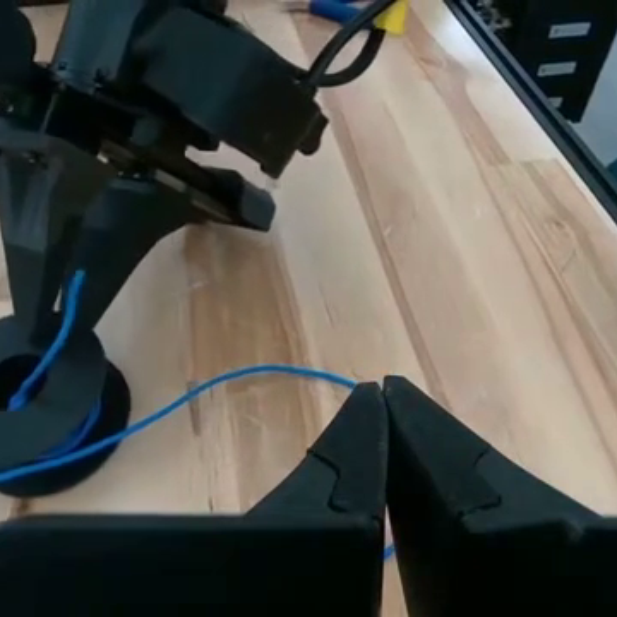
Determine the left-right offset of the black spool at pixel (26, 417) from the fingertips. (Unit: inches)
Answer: Left: 5.0 in.
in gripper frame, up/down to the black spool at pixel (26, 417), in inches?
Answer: Down: 2.1 in.
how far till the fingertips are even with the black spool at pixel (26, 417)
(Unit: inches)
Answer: ~3.5 in.
